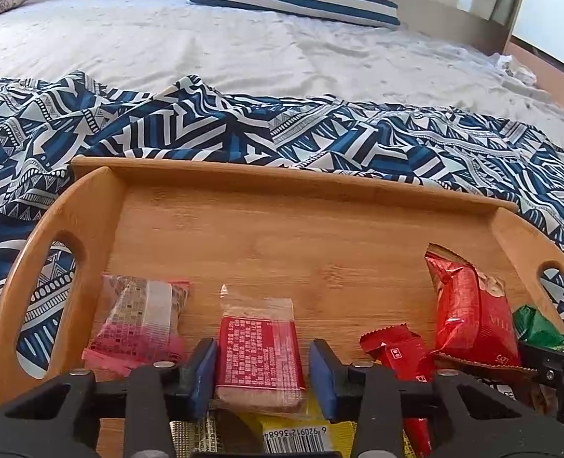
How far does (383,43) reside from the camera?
0.869 meters

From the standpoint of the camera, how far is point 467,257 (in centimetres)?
26.8

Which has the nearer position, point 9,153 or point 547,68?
point 9,153

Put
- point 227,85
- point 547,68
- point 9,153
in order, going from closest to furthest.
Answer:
1. point 9,153
2. point 227,85
3. point 547,68

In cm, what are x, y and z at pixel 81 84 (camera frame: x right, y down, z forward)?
(-22.3, -16.8, 37.4)

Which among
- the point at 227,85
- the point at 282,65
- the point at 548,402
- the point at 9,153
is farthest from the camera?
the point at 282,65

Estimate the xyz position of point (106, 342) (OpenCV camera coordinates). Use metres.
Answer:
(-0.070, 0.045, 0.139)

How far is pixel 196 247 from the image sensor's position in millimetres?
224

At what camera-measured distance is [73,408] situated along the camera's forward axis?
0.068 m

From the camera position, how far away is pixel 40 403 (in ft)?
0.233

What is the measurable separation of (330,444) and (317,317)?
0.258 ft

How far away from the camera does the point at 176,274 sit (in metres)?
0.205

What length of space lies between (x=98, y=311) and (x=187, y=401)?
0.360ft

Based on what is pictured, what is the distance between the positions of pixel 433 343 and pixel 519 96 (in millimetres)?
891

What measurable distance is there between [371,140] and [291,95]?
140 mm

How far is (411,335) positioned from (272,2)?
103.4 cm

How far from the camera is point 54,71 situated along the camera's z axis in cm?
44.4

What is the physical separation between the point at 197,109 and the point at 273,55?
0.314m

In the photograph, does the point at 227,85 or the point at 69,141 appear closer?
the point at 69,141

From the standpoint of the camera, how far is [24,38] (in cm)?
59.6

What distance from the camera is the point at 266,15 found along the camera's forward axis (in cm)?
88.0

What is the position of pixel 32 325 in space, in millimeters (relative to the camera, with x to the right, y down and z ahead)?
(-129, 48, 166)

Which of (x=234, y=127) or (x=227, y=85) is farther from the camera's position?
(x=227, y=85)
